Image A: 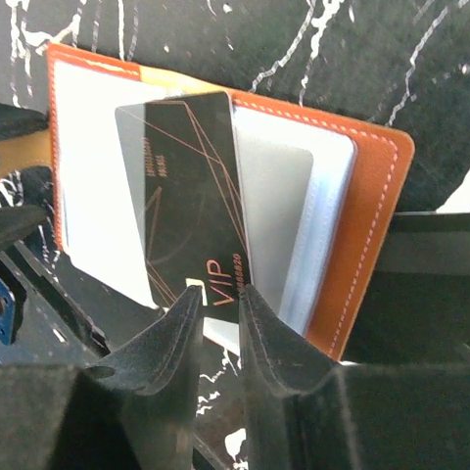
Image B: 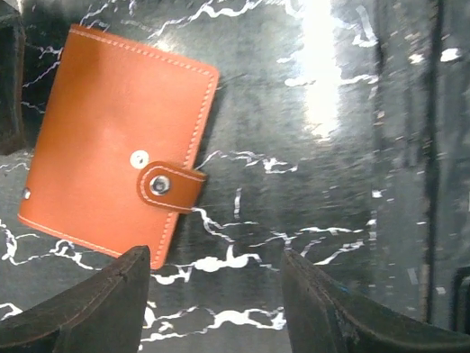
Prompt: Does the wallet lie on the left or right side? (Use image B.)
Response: Left

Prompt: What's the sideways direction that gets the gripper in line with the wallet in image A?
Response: Right

